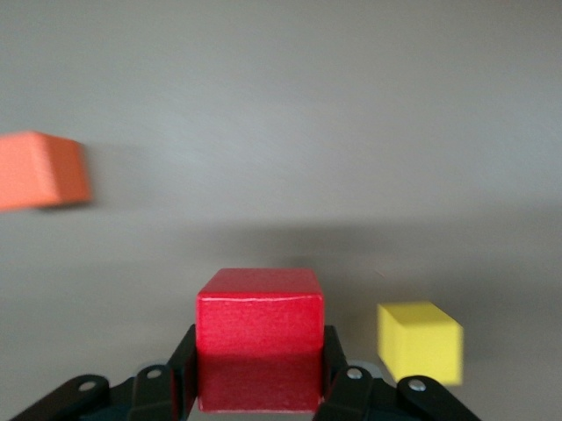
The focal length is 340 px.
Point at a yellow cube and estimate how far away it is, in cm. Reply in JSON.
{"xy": [420, 339], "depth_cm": 25.9}
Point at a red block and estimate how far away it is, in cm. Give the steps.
Location: (260, 316)
Endpoints: (196, 340), (322, 340)
Size in pixels = 322 - 196 = 126 px
Physical size ≈ 5.2 cm
Depth = focal length × physical size / size in pixels = 340 × 5.2 / 126 = 14.0 cm
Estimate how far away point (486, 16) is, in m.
0.282
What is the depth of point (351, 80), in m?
0.284
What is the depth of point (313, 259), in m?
0.299
